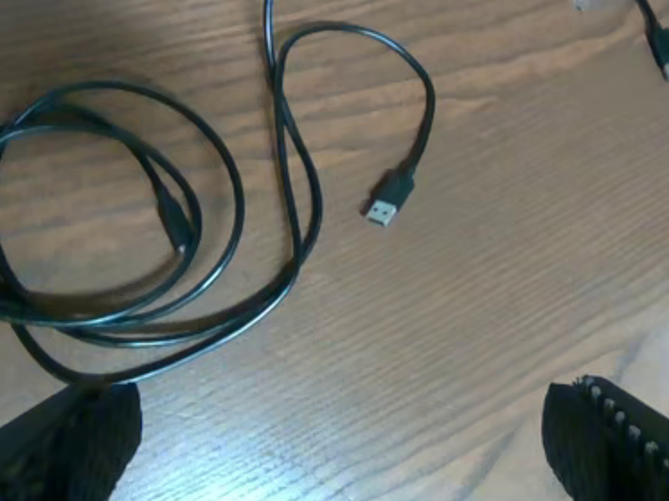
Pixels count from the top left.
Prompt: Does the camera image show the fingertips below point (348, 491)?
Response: no

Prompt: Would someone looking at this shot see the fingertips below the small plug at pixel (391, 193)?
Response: yes

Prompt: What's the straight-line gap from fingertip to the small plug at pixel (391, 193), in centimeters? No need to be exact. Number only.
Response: 23

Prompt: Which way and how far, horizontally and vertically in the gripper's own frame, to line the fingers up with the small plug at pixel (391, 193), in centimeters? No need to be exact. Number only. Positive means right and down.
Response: (2, 6)

